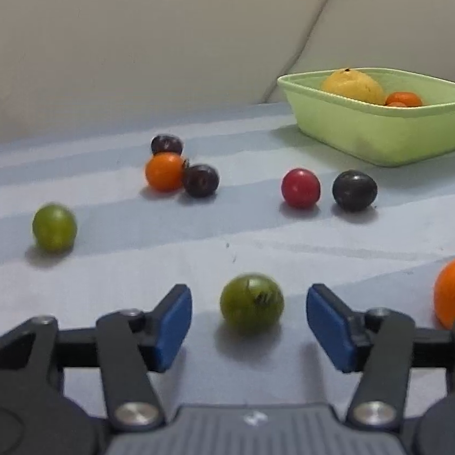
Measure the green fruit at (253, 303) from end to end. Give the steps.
Real size ≈ 2.6 cm
Opposite edges: (221, 314), (282, 294)
Apparent size = √((282 − 221)² + (314 − 294)²) = 64 px
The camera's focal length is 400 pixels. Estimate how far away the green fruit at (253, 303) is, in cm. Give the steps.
Distance = focal length × real size / apparent size = 400 × 2.6 / 64 = 16.2 cm
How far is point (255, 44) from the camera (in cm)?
49.8
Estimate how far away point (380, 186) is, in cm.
28.7
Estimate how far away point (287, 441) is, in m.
0.05
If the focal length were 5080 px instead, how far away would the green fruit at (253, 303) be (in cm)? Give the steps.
Distance = focal length × real size / apparent size = 5080 × 2.6 / 64 = 206.4 cm
